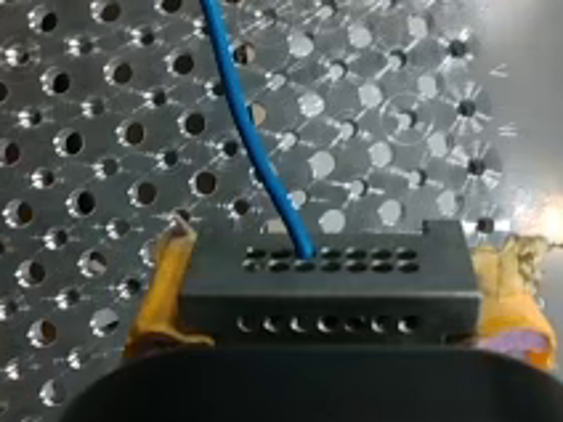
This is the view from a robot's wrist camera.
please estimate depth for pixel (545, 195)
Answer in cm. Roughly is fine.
27 cm

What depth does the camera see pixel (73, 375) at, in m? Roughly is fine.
0.27 m

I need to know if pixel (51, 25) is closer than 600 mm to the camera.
Yes

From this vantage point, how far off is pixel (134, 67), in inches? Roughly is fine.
10 in

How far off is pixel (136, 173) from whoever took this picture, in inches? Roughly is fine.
10 in

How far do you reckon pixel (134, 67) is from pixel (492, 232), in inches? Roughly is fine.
5 in

